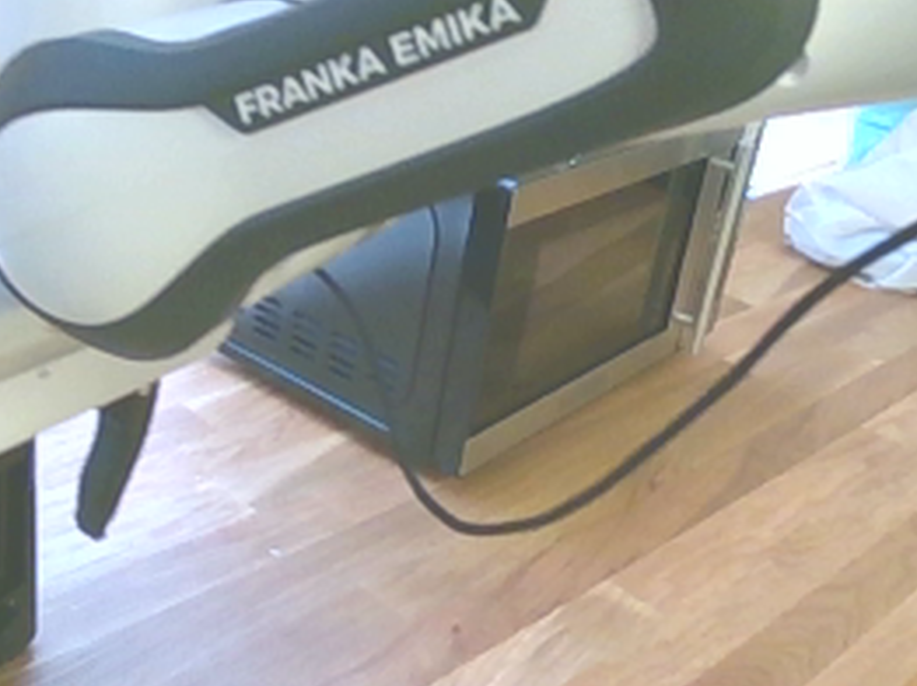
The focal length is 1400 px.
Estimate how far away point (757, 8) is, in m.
0.327
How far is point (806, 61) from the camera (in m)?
0.342
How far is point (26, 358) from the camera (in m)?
0.569
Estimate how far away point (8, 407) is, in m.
0.571
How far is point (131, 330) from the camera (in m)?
0.412
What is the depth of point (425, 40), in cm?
35.1
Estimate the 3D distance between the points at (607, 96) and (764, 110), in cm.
4.5
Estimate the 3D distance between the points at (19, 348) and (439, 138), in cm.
26.7
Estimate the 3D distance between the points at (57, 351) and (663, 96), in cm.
32.7
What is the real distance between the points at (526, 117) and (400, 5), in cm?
4.2
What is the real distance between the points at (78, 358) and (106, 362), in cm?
1.9
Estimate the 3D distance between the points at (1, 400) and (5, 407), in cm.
0.5
